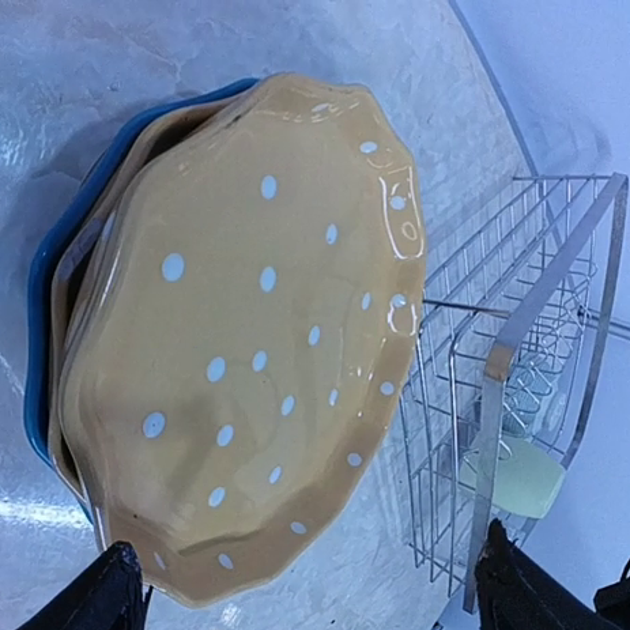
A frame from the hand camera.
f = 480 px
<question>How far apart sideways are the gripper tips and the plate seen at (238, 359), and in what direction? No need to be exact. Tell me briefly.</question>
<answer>Measured left/right from the fingertips, the plate seen at (238, 359) sits 0.02 m to the left.</answer>
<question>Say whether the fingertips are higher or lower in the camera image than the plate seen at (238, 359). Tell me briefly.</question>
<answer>In the camera image, the fingertips appear lower than the plate seen at (238, 359).</answer>
